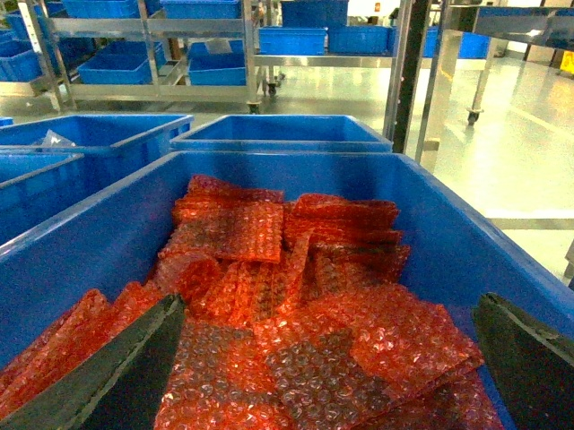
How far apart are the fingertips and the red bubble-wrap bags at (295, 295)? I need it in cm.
22.4

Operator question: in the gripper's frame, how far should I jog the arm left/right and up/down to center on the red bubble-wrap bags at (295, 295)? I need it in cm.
0.9 left, 14.6 down

